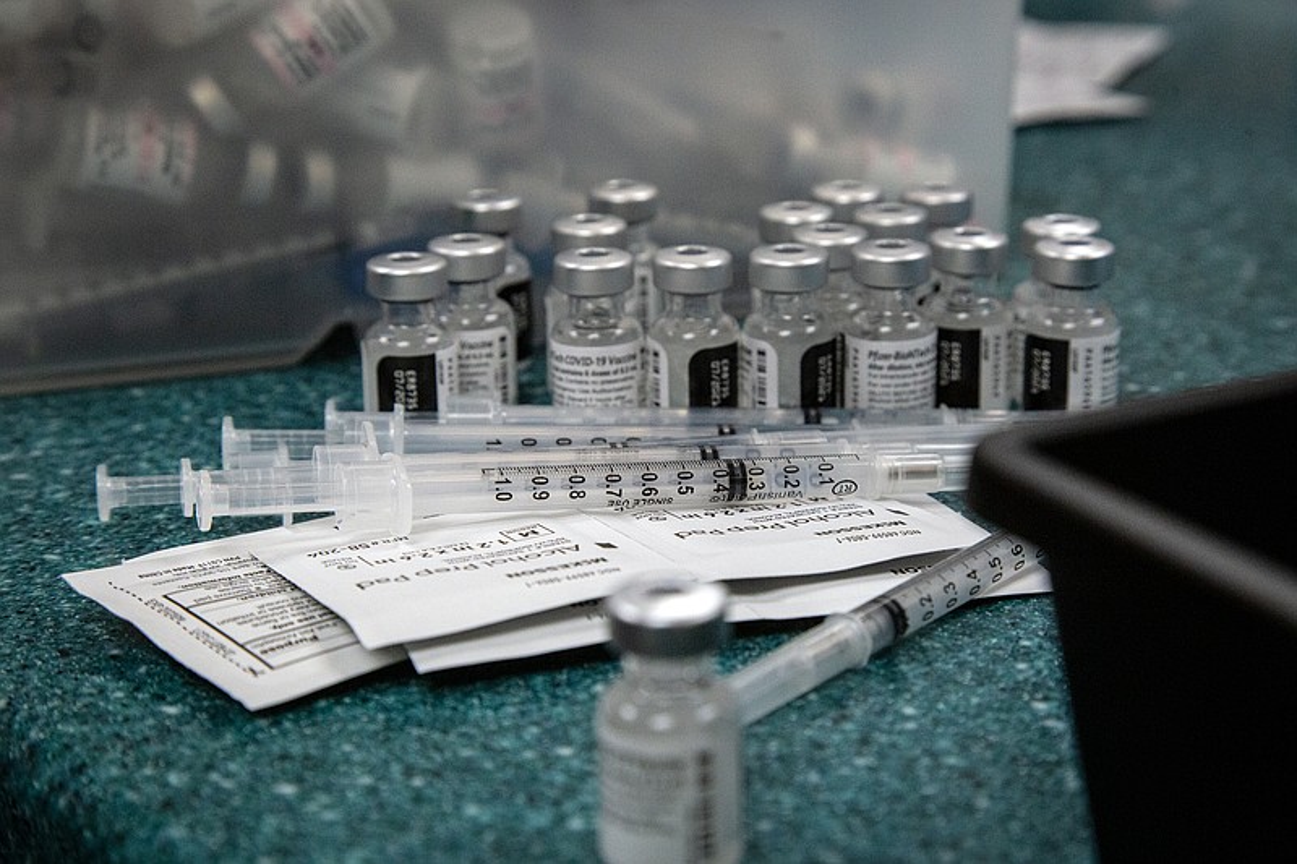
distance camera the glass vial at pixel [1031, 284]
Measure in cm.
43.7 centimetres
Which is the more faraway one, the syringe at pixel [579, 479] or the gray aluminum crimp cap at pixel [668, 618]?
The syringe
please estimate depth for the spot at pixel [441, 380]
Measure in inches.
16.6 inches
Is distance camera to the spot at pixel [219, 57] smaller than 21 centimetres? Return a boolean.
False
